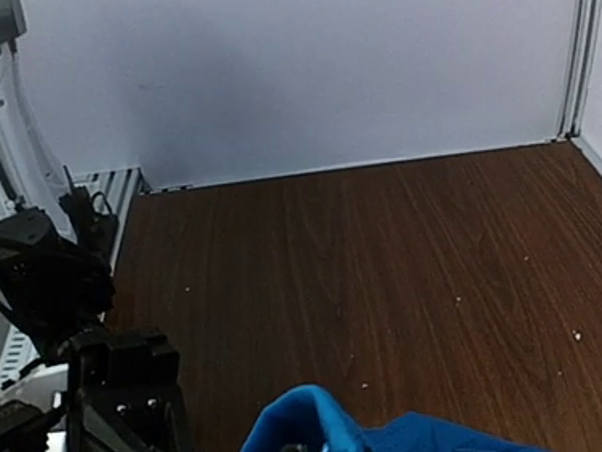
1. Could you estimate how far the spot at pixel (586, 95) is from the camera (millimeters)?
Approximately 784 millimeters
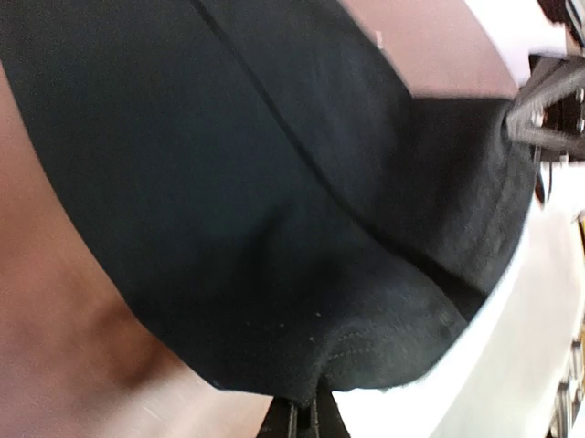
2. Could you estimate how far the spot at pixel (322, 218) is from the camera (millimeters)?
Approximately 185 millimeters
